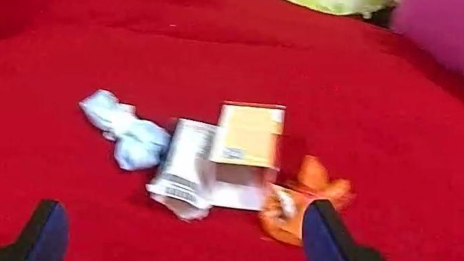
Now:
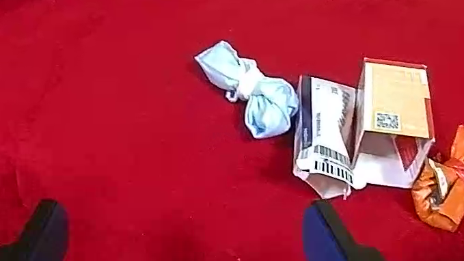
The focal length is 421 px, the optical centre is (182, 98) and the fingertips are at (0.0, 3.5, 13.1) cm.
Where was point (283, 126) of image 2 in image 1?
[151, 160]
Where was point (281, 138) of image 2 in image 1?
[151, 170]
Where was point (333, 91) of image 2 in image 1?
[198, 130]
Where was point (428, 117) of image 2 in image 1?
[275, 150]
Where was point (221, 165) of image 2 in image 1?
[99, 192]
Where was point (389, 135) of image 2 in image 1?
[240, 166]
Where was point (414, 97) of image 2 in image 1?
[264, 133]
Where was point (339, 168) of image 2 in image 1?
[188, 193]
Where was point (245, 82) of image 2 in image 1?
[119, 124]
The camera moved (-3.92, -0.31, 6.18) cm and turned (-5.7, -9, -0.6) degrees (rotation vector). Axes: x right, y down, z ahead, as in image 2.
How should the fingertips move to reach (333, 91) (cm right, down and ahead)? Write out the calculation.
Match in image 1: (198, 130)
Lens distortion: too large to triangulate
Depth by eye ~ 27.3 cm
Right of the camera ~ 10.3 cm
Down from the camera ~ -0.5 cm
Offset = (right, down, depth) - fingertips = (10.3, -0.5, 27.3) - (0.0, 3.5, 13.1) = (10.3, -4.0, 14.2) cm
Between the fingers? no
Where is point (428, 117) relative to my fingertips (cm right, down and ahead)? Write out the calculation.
Match in image 1: (275, 150)
Lens distortion: too large to triangulate
Depth by eye ~ 22.5 cm
Right of the camera ~ 15.0 cm
Down from the camera ~ 1.2 cm
Offset = (right, down, depth) - fingertips = (15.0, 1.2, 22.5) - (0.0, 3.5, 13.1) = (15.0, -2.3, 9.4) cm
Between the fingers? no
